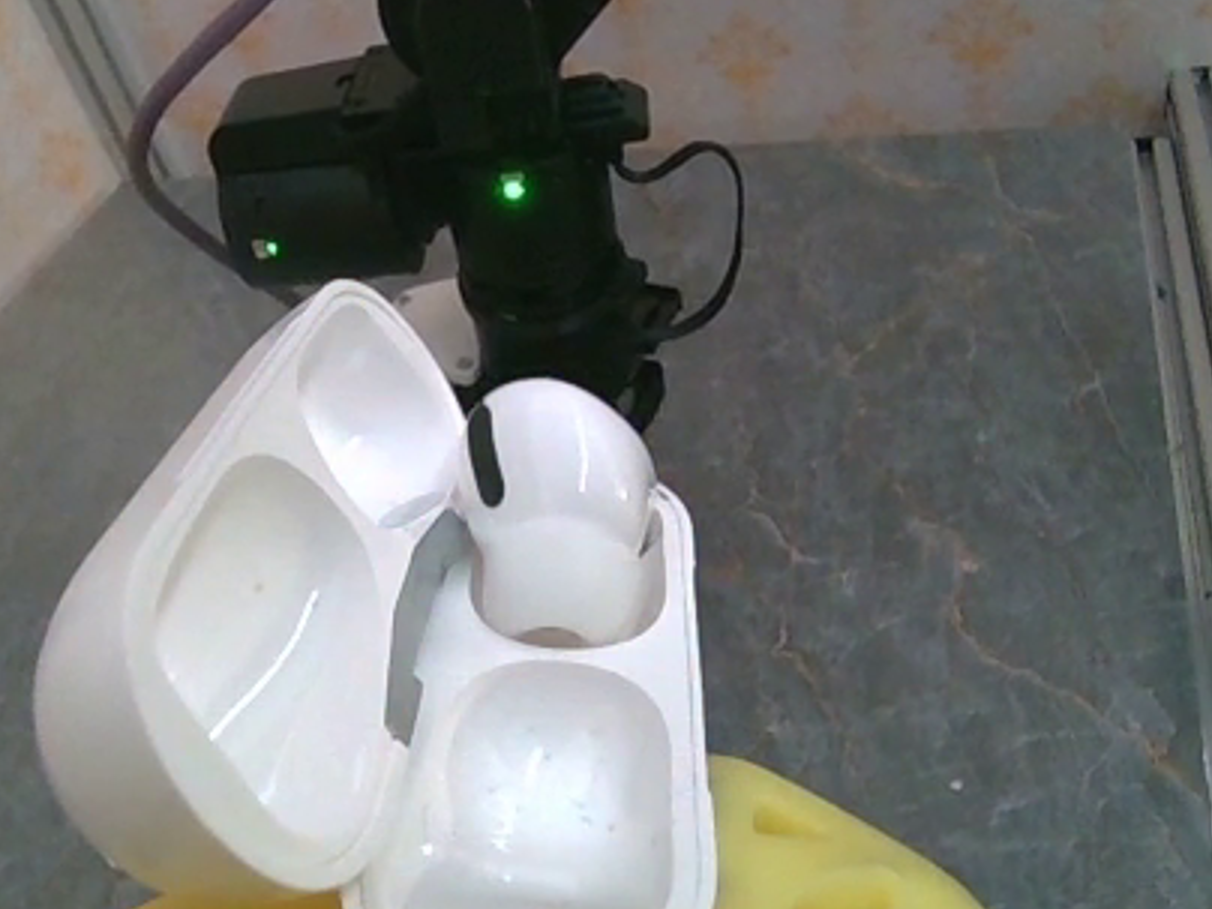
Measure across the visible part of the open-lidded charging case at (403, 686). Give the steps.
True span: about 3.9 cm
Opposite edges: (132, 502), (713, 897)
Span in pixels = sqrt((713 - 132)^2 + (897 - 502)^2) = 703 px
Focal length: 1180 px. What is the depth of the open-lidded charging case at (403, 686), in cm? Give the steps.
Distance from the camera = focal length * true span / span in pixels = 1180 * 3.9 / 703 = 6.5 cm
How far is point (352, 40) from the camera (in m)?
0.831
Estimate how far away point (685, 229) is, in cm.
68.2
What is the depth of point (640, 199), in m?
0.717
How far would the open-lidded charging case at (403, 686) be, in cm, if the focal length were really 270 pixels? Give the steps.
Distance from the camera = focal length * true span / span in pixels = 270 * 3.9 / 703 = 1.5 cm
